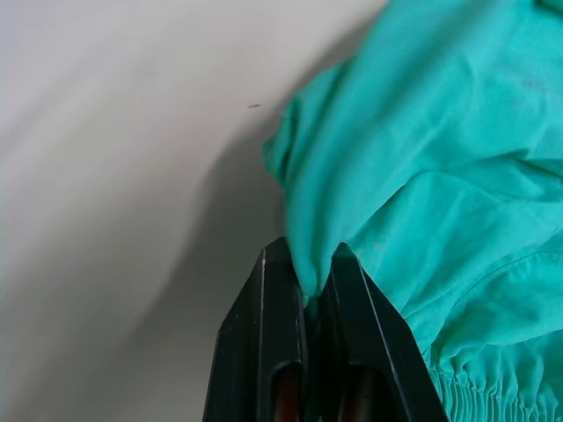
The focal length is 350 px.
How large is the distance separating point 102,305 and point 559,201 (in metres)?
0.171

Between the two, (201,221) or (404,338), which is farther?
(201,221)

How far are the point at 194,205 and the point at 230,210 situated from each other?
0.014 meters

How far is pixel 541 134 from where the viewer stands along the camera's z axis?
0.124 meters

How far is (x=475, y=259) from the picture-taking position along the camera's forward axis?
120 mm

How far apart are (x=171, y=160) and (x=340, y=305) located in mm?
101

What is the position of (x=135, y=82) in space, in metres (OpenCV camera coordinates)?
(-0.063, -0.055, 0.148)

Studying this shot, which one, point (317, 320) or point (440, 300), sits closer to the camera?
point (317, 320)

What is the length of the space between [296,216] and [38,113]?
0.120 meters

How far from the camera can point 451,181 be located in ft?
0.395

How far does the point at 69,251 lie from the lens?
0.388 ft

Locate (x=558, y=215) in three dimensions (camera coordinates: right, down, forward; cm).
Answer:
(10.3, 0.3, 12.6)

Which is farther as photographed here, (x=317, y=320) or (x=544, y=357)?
(x=544, y=357)

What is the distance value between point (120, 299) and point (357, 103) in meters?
0.098

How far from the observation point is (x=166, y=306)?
0.117 metres

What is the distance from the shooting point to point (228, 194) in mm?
139

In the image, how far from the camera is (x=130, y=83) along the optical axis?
0.147 metres

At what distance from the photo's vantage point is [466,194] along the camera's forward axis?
0.122m

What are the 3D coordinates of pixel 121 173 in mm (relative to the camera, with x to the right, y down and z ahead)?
(-62, -14, 133)

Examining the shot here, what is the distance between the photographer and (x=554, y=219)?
0.414 ft

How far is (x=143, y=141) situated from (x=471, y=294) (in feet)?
0.461
